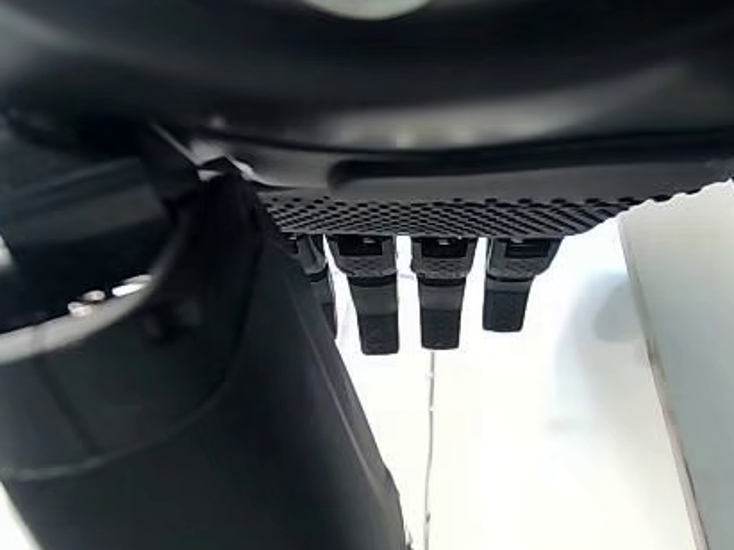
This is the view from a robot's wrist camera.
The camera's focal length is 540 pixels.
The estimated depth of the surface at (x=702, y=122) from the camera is 2.2 inches.
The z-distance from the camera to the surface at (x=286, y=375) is 2.4 inches.
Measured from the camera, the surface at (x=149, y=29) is 2.0 inches away.
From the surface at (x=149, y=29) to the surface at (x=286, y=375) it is 1.4 inches.
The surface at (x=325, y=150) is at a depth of 2.3 inches.
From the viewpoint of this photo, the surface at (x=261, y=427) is 2.3 inches away.
